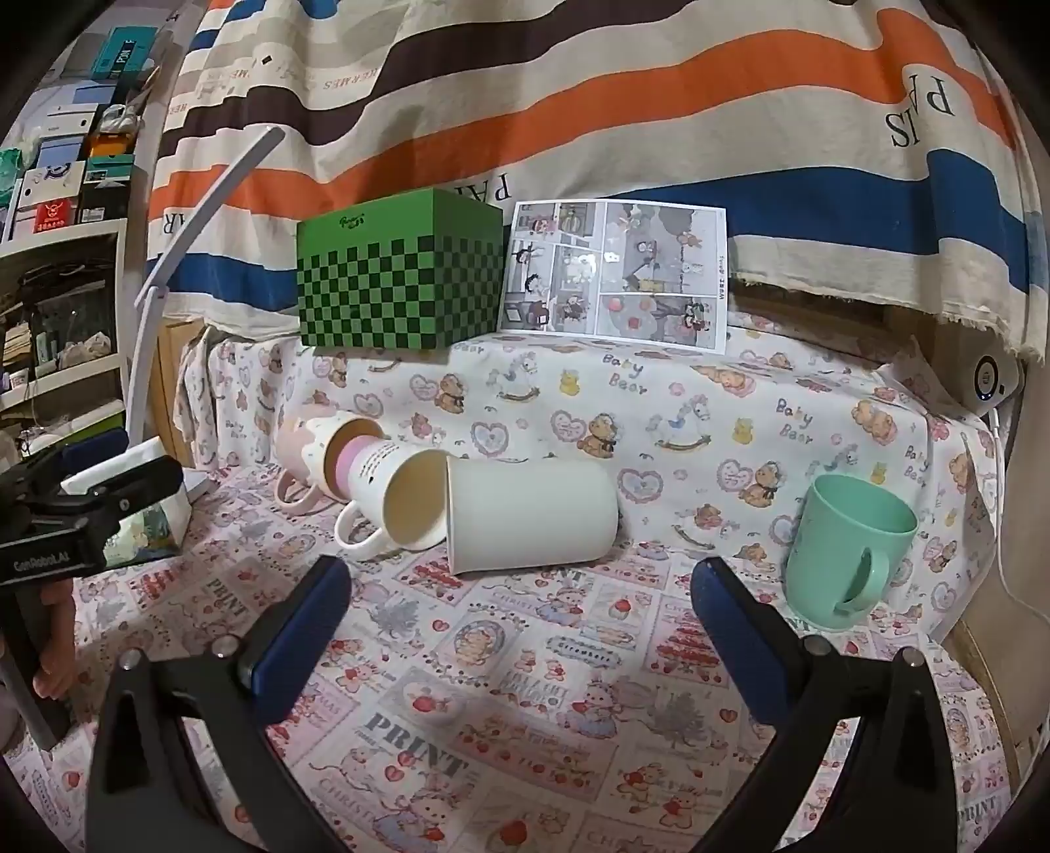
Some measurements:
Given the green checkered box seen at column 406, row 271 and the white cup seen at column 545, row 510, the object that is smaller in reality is the white cup.
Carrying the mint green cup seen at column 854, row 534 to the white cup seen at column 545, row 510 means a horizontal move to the left in the frame.
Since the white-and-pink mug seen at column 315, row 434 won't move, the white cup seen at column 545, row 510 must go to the left in the image to meet it.
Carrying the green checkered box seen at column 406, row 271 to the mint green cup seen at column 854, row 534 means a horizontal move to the right in the frame.
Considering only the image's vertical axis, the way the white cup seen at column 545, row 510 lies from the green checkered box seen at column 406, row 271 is down.
